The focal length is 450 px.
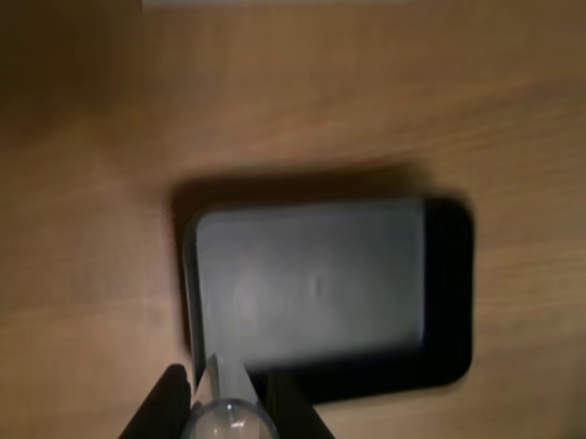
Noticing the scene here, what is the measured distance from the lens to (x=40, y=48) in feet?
0.82

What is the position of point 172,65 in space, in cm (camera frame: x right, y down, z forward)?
(-7.7, -9.8, 27.5)

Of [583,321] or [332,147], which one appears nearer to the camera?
[332,147]

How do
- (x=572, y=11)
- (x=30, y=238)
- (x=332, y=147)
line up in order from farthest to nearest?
(x=572, y=11) > (x=332, y=147) > (x=30, y=238)

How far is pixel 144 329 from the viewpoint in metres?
0.29

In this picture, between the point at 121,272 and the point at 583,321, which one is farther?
the point at 583,321

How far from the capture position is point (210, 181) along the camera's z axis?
0.949 feet

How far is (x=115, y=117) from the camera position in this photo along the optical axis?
0.879ft

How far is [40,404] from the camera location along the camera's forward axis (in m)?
0.27

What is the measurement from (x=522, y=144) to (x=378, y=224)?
4.96 inches

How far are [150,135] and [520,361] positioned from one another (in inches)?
13.03

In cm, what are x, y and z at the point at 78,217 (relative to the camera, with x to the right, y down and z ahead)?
(-13.7, -0.1, 26.8)

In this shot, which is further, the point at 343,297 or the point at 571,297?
the point at 571,297

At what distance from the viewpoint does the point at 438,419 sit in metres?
0.36

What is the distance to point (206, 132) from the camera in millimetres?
285

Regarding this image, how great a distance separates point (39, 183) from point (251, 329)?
17.0 centimetres

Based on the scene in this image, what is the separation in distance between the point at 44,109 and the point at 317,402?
26.5 centimetres

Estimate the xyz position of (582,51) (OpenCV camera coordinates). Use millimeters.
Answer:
(208, -122, 359)

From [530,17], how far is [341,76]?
0.483 feet

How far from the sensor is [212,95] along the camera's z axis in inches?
11.19

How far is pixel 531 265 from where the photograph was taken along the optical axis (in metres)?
0.37

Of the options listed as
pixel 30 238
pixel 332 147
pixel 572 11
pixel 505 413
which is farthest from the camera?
pixel 505 413

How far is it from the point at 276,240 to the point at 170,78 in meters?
0.13
